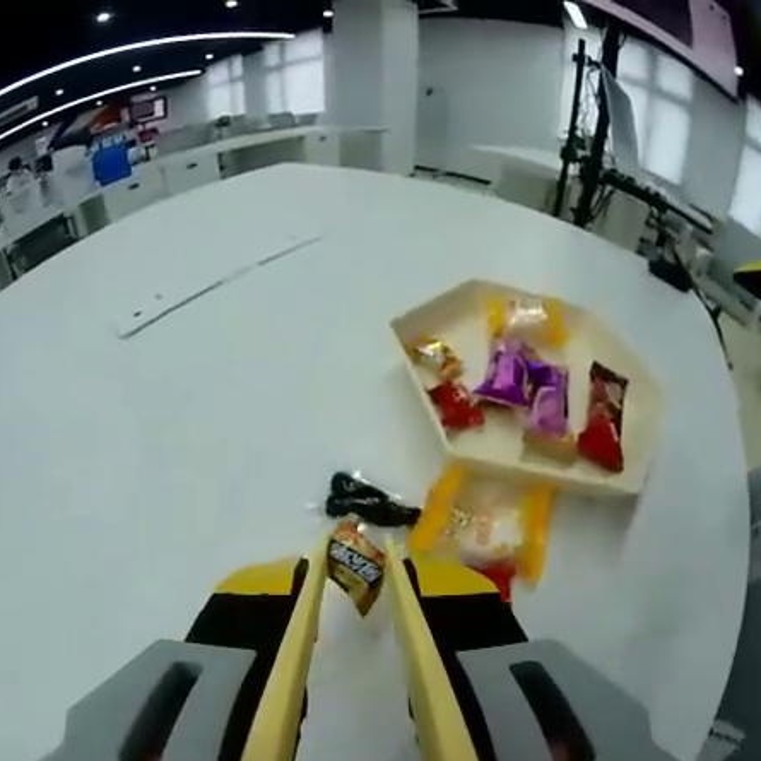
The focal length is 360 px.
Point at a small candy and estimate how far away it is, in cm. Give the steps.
Location: (457, 411)
Edge pixels: (445, 381), (466, 426)
Apparent span = sqrt((466 - 445)^2 + (426 - 381)^2) = 50 px
Actual span: about 3.1 cm
Depth = focal length * actual span / apparent span = 360 * 3.1 / 50 = 22.3 cm
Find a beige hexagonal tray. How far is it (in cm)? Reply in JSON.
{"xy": [454, 317], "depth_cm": 28.9}
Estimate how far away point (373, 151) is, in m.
3.391
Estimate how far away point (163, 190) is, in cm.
170.8
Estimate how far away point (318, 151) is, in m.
2.453
